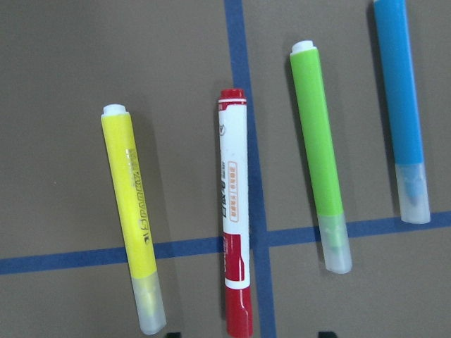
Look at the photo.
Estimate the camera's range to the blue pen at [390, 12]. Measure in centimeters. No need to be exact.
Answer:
Approximately 17 cm.
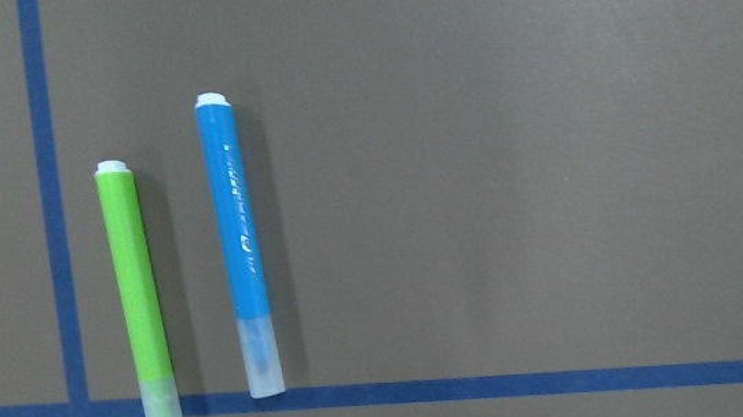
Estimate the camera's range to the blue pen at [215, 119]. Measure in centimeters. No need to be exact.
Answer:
Approximately 27 cm.
